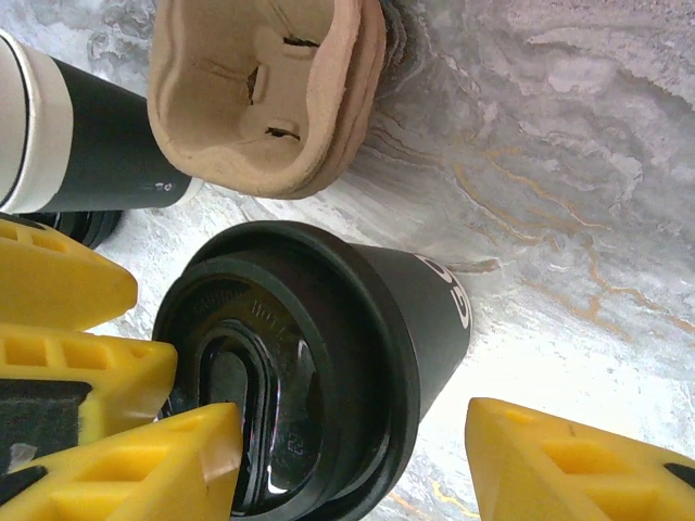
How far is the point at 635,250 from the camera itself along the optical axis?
0.169 m

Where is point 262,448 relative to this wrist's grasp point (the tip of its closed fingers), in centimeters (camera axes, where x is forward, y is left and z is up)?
(1.0, 2.2, -1.0)

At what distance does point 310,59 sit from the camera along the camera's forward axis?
21.1 centimetres

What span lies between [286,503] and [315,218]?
0.165m

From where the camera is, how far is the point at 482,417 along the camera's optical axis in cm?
8.2

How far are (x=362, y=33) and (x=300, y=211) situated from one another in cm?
10.8

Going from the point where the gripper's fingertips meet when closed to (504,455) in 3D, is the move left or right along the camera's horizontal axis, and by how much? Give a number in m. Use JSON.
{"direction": "right", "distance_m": 0.026}

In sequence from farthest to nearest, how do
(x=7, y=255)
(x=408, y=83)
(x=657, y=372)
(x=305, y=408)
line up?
1. (x=408, y=83)
2. (x=657, y=372)
3. (x=7, y=255)
4. (x=305, y=408)

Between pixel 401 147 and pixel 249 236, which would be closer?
pixel 249 236

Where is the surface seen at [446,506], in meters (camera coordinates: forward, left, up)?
(0.212, -0.049, -0.124)

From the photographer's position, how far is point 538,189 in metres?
0.186

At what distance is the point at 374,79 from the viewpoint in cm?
17.5

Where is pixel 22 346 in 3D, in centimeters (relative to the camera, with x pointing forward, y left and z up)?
(9.1, 7.1, -1.9)

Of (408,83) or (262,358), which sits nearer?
(262,358)

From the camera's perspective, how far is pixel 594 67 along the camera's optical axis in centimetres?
17.3

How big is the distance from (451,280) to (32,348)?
0.509 ft

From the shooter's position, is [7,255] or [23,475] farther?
[7,255]

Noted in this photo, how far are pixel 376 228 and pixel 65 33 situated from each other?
33.1 cm

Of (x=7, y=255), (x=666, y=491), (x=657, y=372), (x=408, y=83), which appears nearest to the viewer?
(x=666, y=491)

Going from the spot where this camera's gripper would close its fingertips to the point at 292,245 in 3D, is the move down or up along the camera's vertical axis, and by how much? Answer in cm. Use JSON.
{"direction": "up", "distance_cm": 3.9}

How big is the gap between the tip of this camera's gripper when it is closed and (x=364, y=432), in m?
0.005

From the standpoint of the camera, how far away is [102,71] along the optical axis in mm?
330

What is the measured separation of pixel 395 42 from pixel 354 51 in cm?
6.4

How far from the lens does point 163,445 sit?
0.232 feet

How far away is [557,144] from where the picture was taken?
0.595ft

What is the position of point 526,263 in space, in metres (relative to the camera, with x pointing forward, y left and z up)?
(0.189, -0.079, -0.001)
